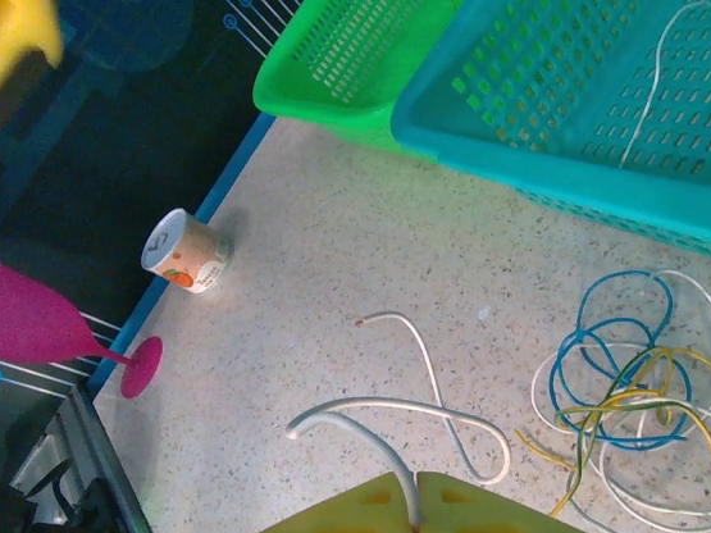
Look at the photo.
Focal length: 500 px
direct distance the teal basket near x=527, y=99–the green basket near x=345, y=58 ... 26.6 cm
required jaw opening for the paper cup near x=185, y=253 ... 9.0 cm
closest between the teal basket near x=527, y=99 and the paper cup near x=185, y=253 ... the teal basket
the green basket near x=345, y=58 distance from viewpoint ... 49.9 cm
